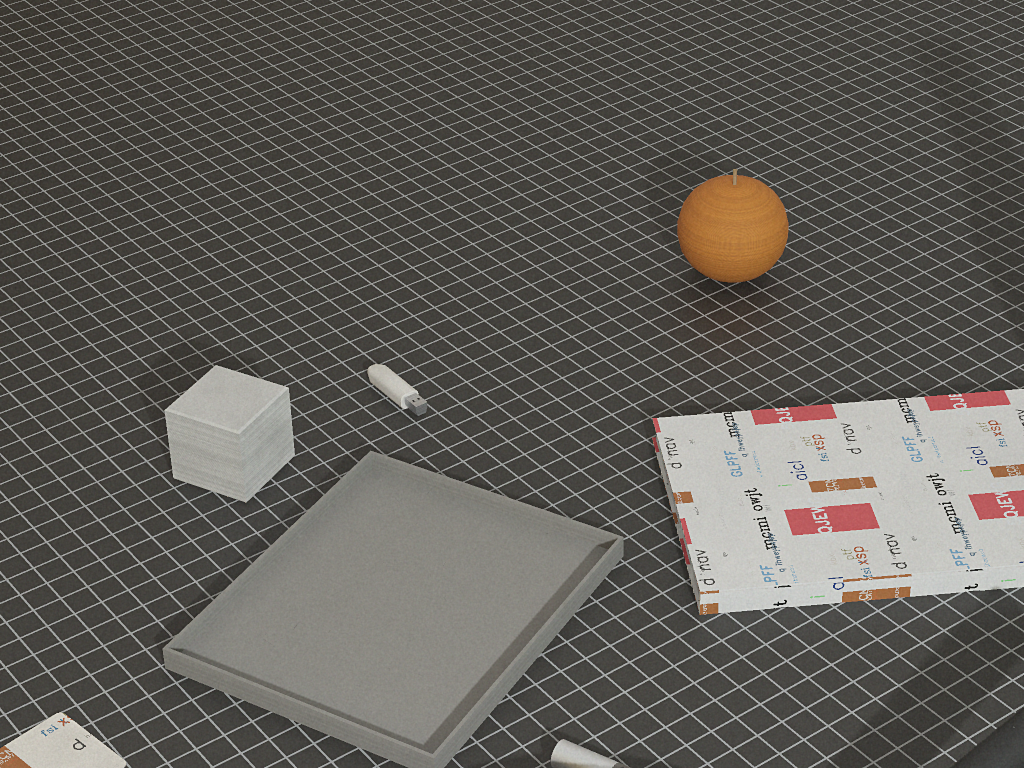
Operator: the depth at pixel (x=852, y=594)? Give it in m. Round it.
Robot: 1.2 m
Operator: What distance separates the tray near (x=397, y=610) from the camera? Give it in m. Round it.
Robot: 1.2 m
Operator: Could you estimate how far pixel (x=242, y=457) is from the camera? Give it in m. Round it.
Robot: 1.2 m
Operator: Measure how far the cube near (x=230, y=433) and pixel (x=893, y=585) are from each other. Give it in m. Round it.
Robot: 0.4 m
Operator: What depth does the camera see the cube near (x=230, y=433) at? Give it in m. Round it.
Robot: 1.2 m
Operator: I'd like the distance from the camera to pixel (x=899, y=546). Give it in m. Round it.
Robot: 1.2 m
Operator: Camera distance of the plug near (x=396, y=389)? Give it in m. Round it.
Robot: 1.3 m
Operator: Let me check the distance from the tray near (x=397, y=610) to the plug near (x=396, y=389). Give it in m. Round it.
Robot: 0.2 m
